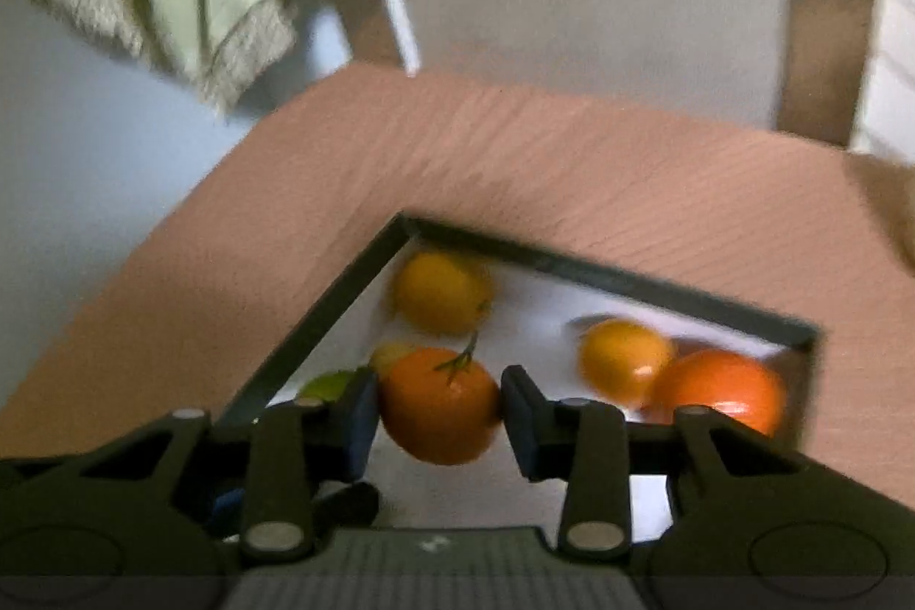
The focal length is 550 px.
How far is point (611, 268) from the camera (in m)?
0.183
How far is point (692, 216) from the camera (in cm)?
24.3
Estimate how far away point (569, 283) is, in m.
0.198
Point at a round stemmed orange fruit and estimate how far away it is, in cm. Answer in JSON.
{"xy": [438, 407], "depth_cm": 11.7}
